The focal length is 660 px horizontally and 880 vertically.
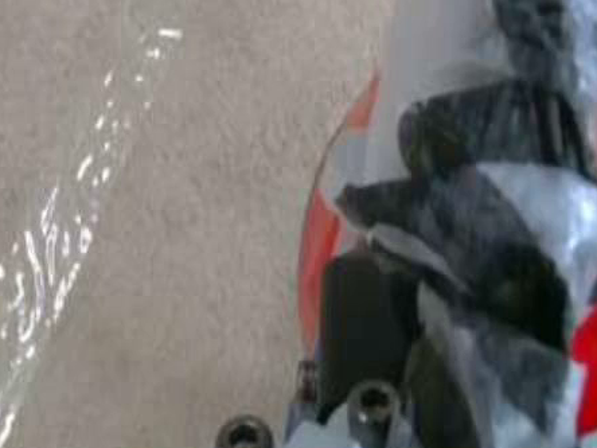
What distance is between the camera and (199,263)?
430mm

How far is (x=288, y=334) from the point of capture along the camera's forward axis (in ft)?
1.45

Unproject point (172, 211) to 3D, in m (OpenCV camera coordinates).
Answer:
(-0.081, -0.006, 0.432)

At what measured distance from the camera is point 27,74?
42.5cm

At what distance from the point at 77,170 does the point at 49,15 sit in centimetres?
8.0

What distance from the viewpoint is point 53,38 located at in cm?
43.4

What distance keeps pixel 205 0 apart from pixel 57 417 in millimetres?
228

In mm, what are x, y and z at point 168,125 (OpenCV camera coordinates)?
(-85, -49, 441)

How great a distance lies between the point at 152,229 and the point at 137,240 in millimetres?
10

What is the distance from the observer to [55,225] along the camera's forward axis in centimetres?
41.2

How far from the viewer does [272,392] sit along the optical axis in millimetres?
431

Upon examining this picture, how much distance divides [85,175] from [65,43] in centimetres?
6.8

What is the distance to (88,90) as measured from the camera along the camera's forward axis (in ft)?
1.42

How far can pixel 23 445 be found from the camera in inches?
15.24

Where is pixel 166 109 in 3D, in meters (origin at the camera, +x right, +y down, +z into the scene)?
(-0.088, -0.057, 0.443)

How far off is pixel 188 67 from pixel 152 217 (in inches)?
3.24

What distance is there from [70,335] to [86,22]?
15.5cm

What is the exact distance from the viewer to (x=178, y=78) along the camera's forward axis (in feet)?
1.47
